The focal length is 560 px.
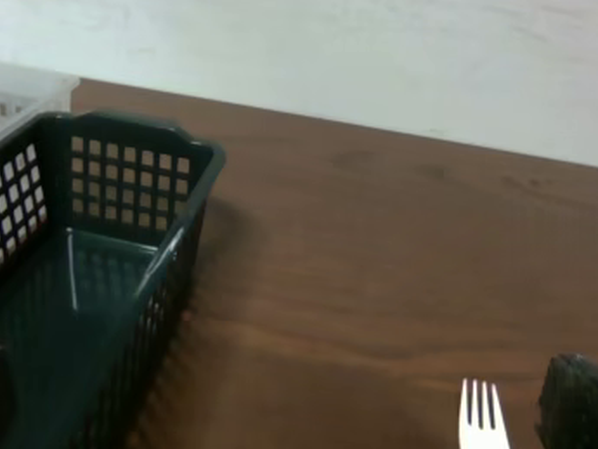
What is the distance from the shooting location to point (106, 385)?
218 millimetres

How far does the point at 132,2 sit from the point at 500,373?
0.483m

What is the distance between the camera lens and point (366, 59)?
1.874ft

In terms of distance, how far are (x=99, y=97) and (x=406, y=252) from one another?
14.41 inches

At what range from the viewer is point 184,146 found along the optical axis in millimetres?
344

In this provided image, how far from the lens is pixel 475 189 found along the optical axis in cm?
53.2

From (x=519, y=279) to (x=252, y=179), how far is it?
0.227m

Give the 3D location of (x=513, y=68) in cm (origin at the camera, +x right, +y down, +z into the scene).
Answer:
(21.5, -15.7, 56.3)

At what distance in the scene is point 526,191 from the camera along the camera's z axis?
1.778 ft

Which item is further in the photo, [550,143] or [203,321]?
[550,143]

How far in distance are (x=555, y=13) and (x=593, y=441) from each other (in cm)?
53.9

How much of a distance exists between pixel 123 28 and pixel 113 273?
1.089 feet

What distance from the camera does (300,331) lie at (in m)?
0.348

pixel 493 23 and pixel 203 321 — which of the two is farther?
pixel 493 23

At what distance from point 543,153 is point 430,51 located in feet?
0.560

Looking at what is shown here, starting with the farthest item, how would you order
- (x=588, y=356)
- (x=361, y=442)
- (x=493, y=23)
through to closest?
(x=493, y=23)
(x=588, y=356)
(x=361, y=442)

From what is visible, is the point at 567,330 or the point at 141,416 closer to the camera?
the point at 141,416

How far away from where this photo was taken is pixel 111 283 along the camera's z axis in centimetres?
35.1

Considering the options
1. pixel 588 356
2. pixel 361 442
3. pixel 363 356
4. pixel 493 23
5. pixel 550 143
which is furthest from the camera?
pixel 550 143

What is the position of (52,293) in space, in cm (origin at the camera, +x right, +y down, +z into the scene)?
(-14.9, 4.2, 33.6)

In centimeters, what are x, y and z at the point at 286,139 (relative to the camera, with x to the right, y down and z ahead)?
(-1.3, -8.6, 56.4)

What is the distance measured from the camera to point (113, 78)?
61.4 cm

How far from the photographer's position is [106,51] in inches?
23.47
